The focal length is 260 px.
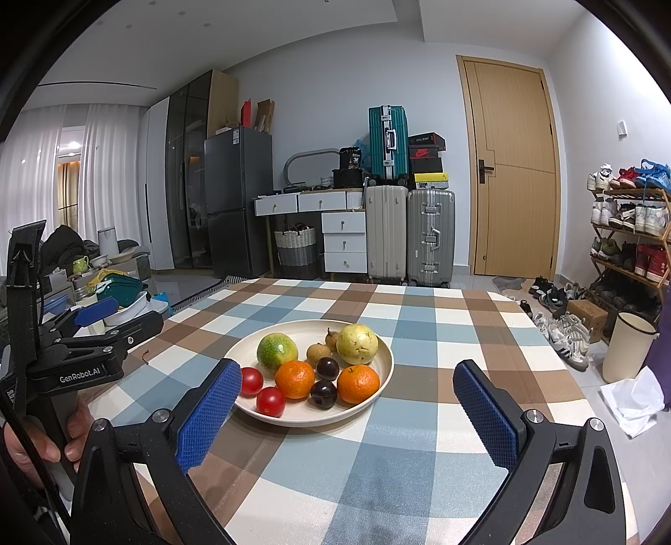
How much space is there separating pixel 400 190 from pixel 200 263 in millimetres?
2308

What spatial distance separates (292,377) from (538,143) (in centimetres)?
272.9

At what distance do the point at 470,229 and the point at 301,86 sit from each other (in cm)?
224.8

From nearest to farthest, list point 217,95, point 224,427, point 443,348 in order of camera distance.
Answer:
point 224,427 → point 443,348 → point 217,95

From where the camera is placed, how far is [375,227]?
6.099 ft

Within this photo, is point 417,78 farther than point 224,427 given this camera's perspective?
Yes

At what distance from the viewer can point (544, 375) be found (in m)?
0.243

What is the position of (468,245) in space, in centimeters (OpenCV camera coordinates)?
(111.1, -42.0, 216.8)

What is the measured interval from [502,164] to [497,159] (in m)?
0.060

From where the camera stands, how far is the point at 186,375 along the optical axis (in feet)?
0.903

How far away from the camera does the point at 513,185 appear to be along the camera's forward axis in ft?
6.071

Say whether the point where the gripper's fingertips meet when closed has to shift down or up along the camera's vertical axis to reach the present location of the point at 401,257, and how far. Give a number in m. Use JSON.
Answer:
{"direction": "up", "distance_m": 0.285}

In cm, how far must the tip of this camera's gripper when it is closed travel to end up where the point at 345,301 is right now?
39.0

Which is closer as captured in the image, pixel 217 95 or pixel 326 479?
pixel 326 479

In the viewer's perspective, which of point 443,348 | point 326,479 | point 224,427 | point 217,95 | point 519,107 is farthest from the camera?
point 217,95

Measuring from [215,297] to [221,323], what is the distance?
0.156m

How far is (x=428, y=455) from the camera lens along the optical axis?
0.175m

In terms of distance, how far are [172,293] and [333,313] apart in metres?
2.250

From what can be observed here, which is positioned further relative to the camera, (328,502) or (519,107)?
(519,107)

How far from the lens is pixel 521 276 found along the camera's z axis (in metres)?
2.094

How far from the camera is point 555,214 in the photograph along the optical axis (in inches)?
70.27

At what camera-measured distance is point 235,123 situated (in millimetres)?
2159

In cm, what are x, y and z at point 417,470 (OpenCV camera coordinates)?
(5.5, 14.2, 16.2)

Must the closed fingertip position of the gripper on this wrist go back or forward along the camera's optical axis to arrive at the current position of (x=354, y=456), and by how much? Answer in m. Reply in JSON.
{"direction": "forward", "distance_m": 0.051}

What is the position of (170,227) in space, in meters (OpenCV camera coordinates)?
(-2.168, -0.779, 2.533)

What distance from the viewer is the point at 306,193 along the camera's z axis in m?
1.919

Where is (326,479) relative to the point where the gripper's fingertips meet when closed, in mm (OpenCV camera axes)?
(-17, 109, 29)
